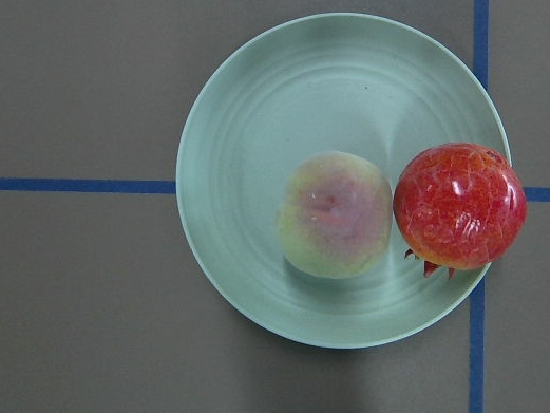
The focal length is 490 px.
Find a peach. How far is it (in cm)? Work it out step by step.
Pixel: (334, 217)
Edges: (325, 277), (344, 153)
Span in pixels = √((344 - 325)² + (277 - 153)²) = 125 px
Physical span ≈ 7.8 cm
Distance from the camera = focal length · physical span / span in pixels = 490 · 7.8 / 125 = 30.6 cm
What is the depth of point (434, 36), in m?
0.36
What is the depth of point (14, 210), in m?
0.39
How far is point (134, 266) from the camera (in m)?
0.38
